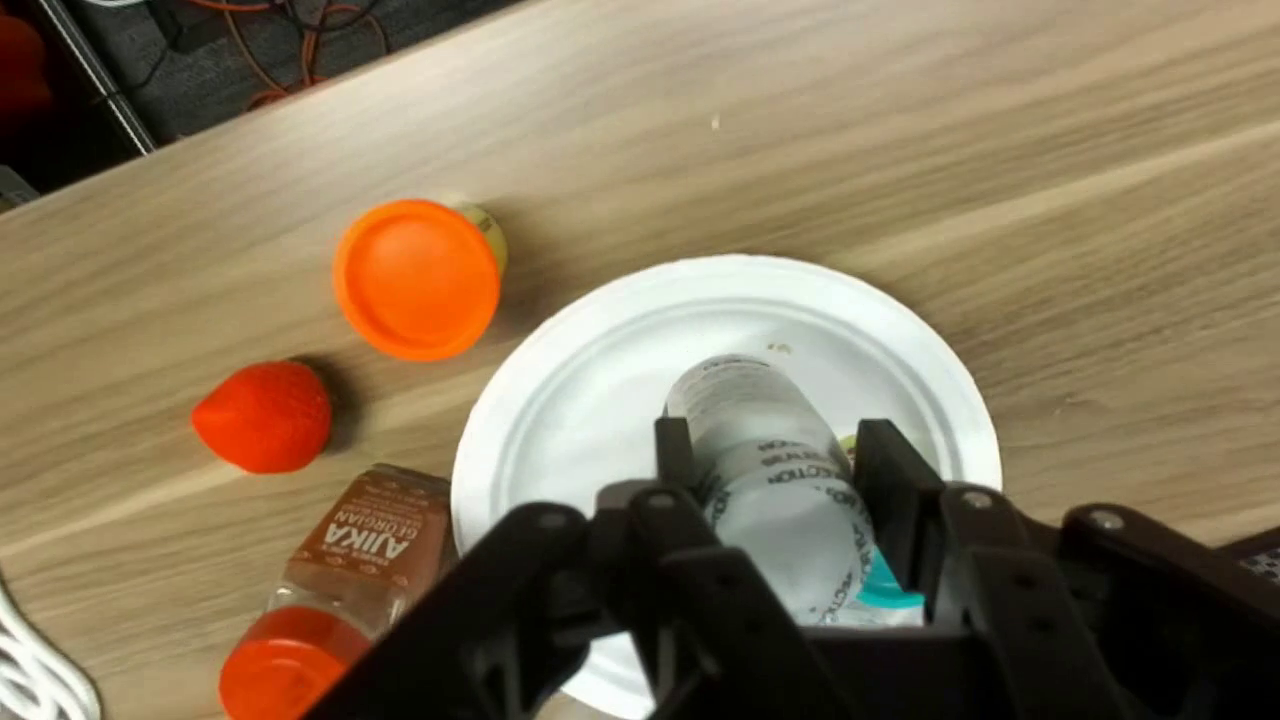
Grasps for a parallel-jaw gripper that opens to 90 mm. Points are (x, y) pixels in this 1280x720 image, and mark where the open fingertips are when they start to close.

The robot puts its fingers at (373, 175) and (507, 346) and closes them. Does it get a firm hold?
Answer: Yes

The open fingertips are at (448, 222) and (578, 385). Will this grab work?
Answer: No

